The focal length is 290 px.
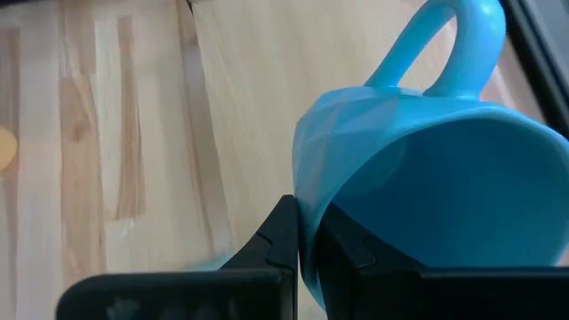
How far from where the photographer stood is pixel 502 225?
0.107 metres

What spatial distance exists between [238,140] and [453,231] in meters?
0.175

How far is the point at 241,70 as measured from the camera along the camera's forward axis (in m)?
0.263

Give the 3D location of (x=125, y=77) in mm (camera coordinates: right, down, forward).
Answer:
(-174, -90, 318)

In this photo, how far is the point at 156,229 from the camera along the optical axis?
0.278 meters

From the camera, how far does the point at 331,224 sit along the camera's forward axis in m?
0.081

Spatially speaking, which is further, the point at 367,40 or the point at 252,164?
the point at 367,40

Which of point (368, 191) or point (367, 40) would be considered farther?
point (367, 40)

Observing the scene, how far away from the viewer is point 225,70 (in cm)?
26.3

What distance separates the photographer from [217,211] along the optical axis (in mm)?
280

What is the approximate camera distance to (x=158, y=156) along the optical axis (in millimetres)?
295

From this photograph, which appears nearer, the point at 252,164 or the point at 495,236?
the point at 495,236

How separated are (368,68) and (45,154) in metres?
0.338

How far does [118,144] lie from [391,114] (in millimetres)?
296

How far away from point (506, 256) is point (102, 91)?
14.47 inches

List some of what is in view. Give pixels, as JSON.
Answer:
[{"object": "handle", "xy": [449, 44]}]

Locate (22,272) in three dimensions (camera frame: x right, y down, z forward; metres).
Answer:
(-0.249, 0.109, 0.274)

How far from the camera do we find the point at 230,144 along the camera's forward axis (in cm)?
24.7
